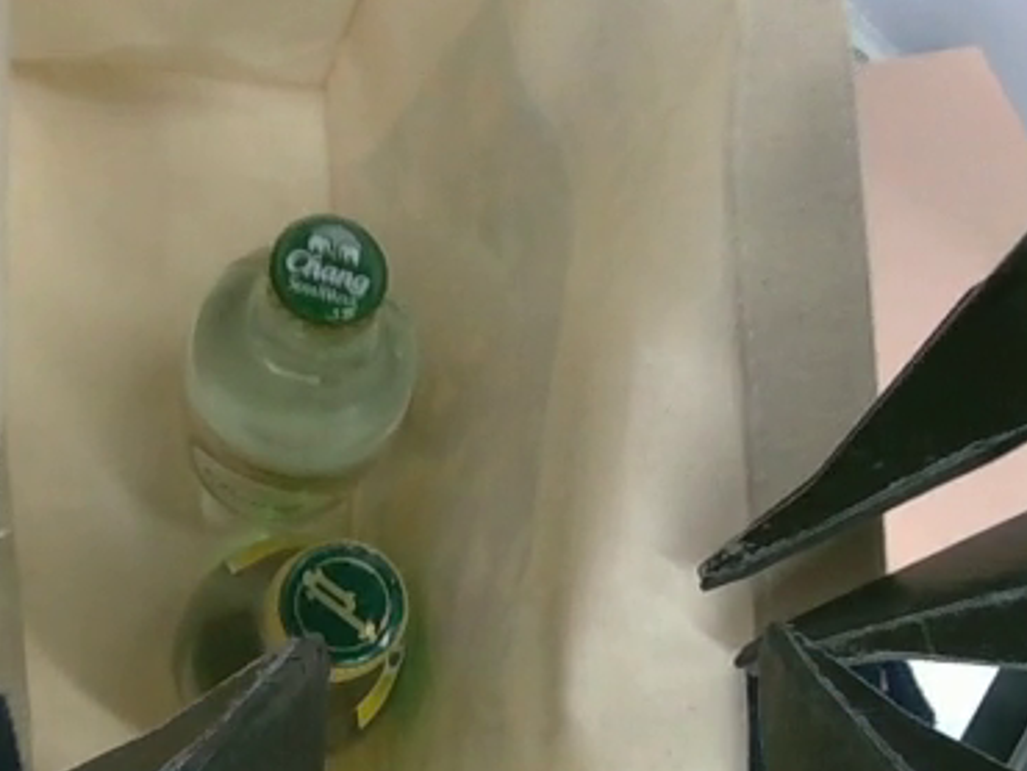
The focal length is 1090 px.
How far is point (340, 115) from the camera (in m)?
0.410
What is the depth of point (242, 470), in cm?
31.7
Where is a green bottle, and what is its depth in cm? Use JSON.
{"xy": [303, 353], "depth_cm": 26.4}
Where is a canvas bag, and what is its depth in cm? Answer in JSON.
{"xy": [176, 31], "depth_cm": 36.7}
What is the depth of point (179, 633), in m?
0.379
